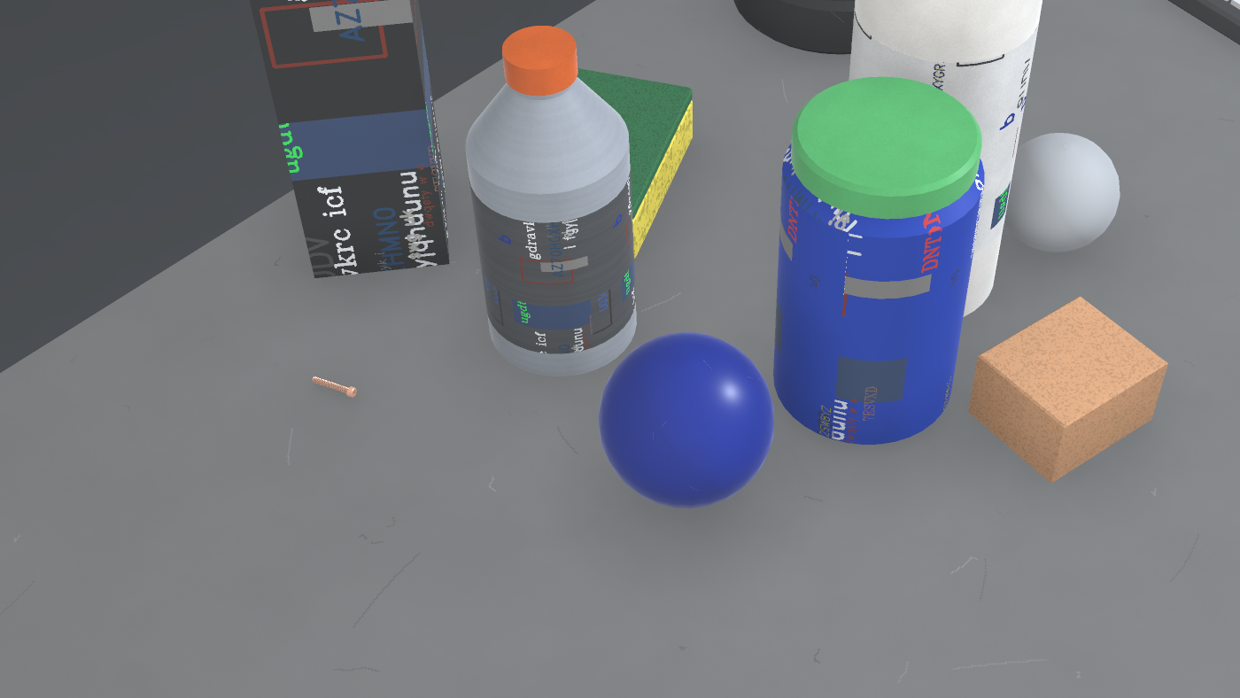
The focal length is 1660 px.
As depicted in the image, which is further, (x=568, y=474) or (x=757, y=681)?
(x=568, y=474)

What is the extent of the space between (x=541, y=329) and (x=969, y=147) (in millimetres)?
209

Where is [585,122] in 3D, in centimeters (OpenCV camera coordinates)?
(-1.4, -9.3, 68.0)

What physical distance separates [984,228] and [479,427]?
242mm

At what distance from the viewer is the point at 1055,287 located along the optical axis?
2.579 ft

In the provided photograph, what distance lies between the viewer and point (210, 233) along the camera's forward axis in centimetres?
193.6

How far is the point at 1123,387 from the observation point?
0.690 meters

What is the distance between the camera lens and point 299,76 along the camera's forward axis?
72.3cm

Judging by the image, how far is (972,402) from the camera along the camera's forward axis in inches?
28.58

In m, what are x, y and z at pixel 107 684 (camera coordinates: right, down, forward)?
(-0.202, 0.132, 0.652)

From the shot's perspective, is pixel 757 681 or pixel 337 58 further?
pixel 337 58

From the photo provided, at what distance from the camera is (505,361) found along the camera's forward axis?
76.5 centimetres

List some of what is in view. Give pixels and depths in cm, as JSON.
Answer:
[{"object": "jar", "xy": [875, 257], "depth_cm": 63.6}, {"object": "bolt", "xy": [336, 386], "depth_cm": 75.4}]

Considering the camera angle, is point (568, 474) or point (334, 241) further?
point (334, 241)

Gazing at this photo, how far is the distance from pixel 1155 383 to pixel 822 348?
0.147 meters

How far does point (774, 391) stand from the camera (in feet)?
2.449

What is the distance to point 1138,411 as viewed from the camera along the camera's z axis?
712 mm

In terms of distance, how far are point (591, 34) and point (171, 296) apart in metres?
0.287
